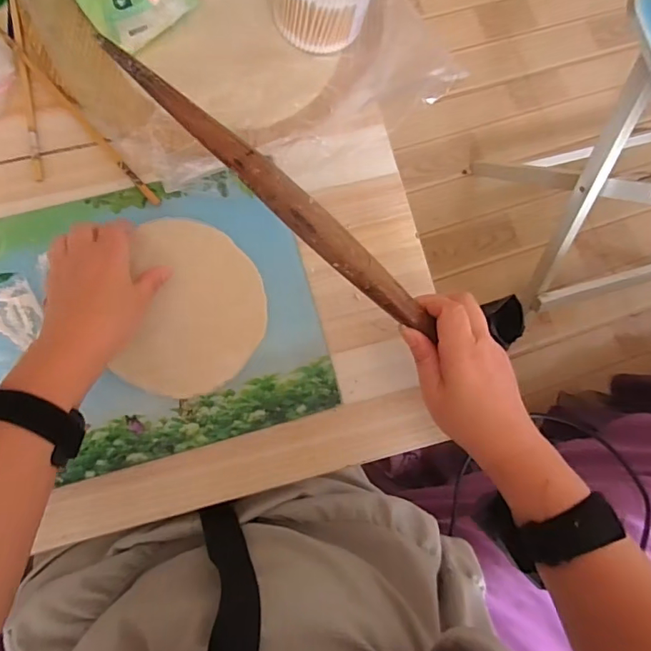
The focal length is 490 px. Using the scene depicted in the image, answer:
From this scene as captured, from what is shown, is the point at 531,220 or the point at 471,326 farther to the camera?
the point at 531,220

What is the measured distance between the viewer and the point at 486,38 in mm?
1193

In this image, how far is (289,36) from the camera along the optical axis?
0.462 metres

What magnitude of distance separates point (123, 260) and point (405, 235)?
10.19 inches

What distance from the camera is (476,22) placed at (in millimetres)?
1181

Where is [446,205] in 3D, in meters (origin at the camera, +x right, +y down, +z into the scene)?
(0.271, -0.277, 1.148)

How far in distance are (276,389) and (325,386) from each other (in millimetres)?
45

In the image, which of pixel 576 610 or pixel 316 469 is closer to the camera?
pixel 576 610

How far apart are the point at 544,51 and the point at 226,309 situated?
47.40 inches

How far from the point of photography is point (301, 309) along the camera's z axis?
477 millimetres

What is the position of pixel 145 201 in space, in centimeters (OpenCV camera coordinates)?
(-16.8, -11.5, 43.8)

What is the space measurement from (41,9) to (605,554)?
62.8cm

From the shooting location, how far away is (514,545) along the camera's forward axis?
0.377 metres

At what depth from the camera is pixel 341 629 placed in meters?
0.316

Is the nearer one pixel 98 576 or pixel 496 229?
pixel 98 576

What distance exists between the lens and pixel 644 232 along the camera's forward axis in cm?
116.3

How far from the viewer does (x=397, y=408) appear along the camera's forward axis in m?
0.463

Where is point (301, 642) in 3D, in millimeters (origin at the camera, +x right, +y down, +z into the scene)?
(-16, 191, 303)

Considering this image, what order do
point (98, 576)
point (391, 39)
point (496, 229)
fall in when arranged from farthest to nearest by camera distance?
1. point (496, 229)
2. point (391, 39)
3. point (98, 576)

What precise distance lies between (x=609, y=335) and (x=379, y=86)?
0.949m

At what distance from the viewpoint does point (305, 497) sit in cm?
43.9

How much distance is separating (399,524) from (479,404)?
0.520ft

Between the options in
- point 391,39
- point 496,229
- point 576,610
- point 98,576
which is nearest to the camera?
point 576,610
